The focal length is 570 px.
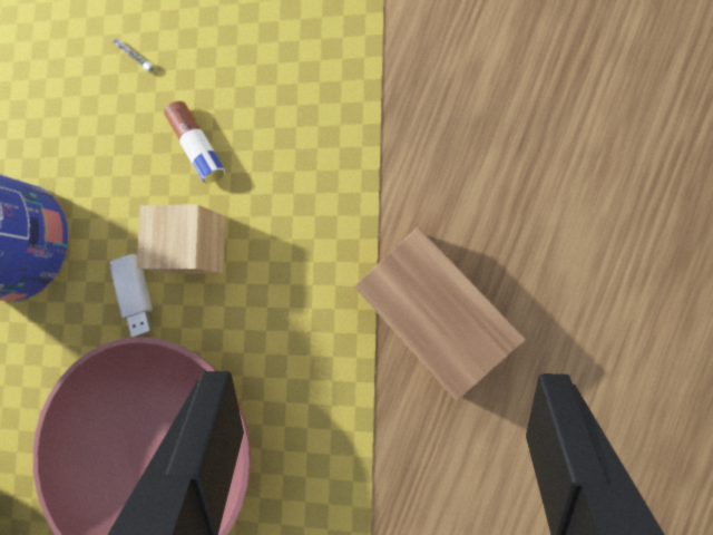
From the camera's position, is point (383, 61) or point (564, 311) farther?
point (383, 61)

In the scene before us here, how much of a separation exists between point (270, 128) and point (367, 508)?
21.8cm

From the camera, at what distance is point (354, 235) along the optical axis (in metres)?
0.314

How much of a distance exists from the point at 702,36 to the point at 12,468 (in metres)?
0.456

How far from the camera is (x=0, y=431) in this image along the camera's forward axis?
347 millimetres

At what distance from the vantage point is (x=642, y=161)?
288 mm

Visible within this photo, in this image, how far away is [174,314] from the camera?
331 mm

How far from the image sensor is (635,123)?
0.954ft

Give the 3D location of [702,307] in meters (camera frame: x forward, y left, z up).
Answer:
(0.277, -0.169, -0.019)

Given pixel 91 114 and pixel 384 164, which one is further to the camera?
pixel 91 114

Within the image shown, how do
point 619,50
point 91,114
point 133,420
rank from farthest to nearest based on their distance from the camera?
point 91,114
point 133,420
point 619,50

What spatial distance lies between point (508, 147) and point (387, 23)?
0.329ft

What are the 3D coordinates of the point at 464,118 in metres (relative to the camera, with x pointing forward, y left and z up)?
(0.309, -0.059, 0.081)

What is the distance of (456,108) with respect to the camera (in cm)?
31.0

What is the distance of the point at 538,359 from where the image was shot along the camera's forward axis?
0.289 meters

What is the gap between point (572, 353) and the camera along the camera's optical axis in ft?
0.940

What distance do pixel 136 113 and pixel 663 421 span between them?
1.115ft
